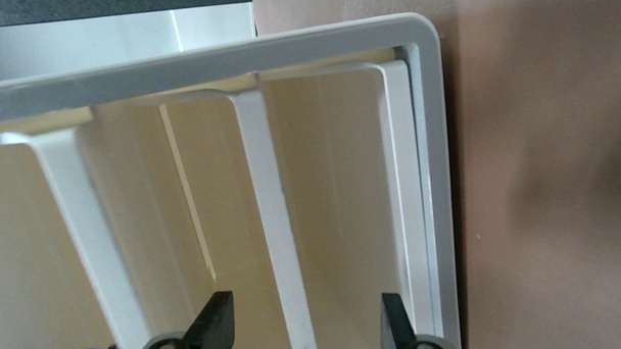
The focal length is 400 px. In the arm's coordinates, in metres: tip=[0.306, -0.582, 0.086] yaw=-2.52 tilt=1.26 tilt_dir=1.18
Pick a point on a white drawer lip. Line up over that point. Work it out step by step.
White drawer lip: pixel (277, 234)
Spot straight below the gripper: (489, 260)
Error right in the image ≈ -0.031 m
Error up in the image ≈ 0.025 m
Image right, in the arm's axes = (cos(yaw), sin(yaw)) = (cos(-2.52), sin(-2.52)) = (-0.813, -0.582)
Image up, in the arm's axes = (-sin(yaw), cos(yaw)) = (0.582, -0.813)
Move = error right × image right + error up × image up = -0.031 × (-0.813, -0.582) + 0.025 × (0.582, -0.813) = (0.040, -0.002) m
Target = tip + move = (0.306, -0.582) + (0.040, -0.002) = (0.346, -0.584) m
Distance to move = √(0.040² + (-0.002)²) = 0.040 m
Lined up before the move (within 0.02 m)? 0.040 ≥ 0.02, so no
